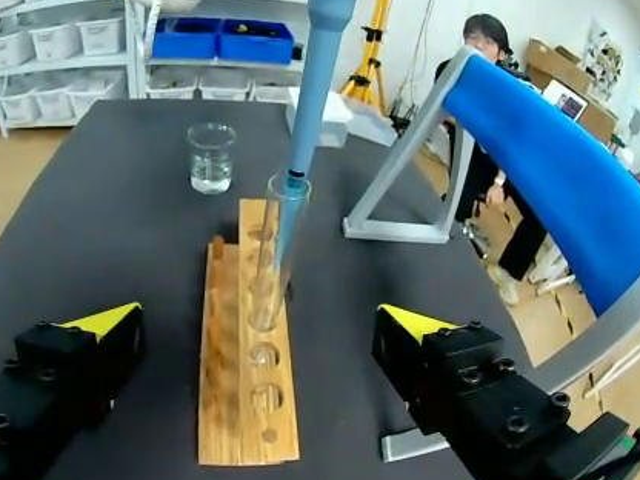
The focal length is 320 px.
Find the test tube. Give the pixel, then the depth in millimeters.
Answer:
(270,282), 187 millimeters

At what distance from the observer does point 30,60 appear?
1211 mm

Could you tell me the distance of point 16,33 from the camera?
992 millimetres

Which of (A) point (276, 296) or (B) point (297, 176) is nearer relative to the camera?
(B) point (297, 176)

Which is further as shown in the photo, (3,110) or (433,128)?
(3,110)

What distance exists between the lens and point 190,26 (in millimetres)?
1592

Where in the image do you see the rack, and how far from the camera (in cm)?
[248, 374], 19.9 cm

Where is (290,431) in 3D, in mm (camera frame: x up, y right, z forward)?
(-121, -13, 178)

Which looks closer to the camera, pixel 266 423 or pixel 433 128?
pixel 266 423

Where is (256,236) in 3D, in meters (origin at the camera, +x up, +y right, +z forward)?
(0.003, -0.057, 0.286)

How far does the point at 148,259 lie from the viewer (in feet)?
1.102

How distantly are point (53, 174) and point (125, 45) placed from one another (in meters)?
1.676

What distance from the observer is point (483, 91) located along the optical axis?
0.818ft

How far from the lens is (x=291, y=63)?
1.667m

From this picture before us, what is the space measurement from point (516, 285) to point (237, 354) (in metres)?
1.805

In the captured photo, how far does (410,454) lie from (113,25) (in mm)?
2102

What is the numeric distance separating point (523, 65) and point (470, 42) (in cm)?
229.5

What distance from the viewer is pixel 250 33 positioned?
1.668 m

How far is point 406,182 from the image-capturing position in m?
0.566
